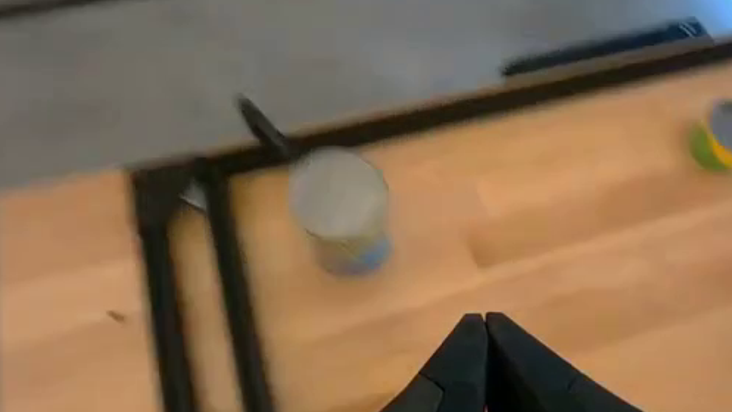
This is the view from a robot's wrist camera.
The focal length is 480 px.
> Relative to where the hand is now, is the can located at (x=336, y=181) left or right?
Left.
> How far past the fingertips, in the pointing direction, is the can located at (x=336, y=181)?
0.234 meters.
